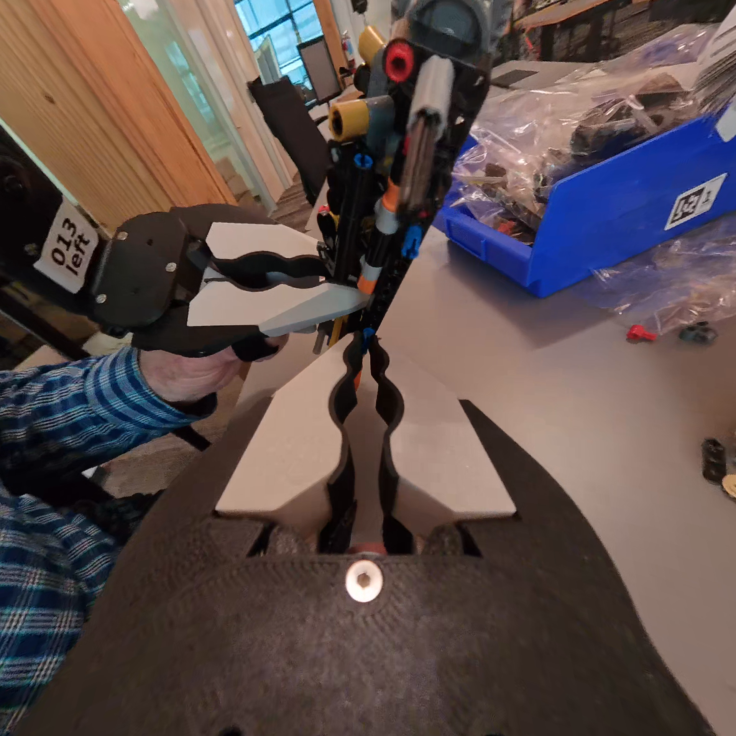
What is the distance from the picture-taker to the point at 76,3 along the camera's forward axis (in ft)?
1.29

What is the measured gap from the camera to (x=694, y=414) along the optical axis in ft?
0.58

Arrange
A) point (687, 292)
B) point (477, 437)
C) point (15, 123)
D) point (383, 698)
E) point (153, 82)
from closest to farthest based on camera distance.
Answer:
point (383, 698)
point (477, 437)
point (687, 292)
point (15, 123)
point (153, 82)

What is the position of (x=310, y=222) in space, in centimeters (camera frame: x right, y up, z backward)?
(-12.3, 31.2, -66.3)

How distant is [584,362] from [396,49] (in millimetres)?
229

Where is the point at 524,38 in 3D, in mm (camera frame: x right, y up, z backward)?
(1797, 3776, -3535)

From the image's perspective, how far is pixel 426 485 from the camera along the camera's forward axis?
0.07 meters

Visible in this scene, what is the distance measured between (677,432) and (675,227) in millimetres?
202

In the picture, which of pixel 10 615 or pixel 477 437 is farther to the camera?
pixel 10 615

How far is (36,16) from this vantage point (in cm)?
36.2

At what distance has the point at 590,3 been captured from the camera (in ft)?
8.62

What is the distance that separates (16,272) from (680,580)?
0.33m

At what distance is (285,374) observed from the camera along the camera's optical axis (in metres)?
0.33

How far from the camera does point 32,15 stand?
1.188ft

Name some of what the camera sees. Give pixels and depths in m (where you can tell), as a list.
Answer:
- lego assembly [402, 191]
- blue bin [621, 223]: 0.242 m
- small blue pin [367, 336]
- table [517, 398]: 0.221 m

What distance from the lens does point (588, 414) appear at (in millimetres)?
198

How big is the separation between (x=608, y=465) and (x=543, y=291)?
156 millimetres

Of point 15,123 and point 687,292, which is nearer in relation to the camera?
point 687,292
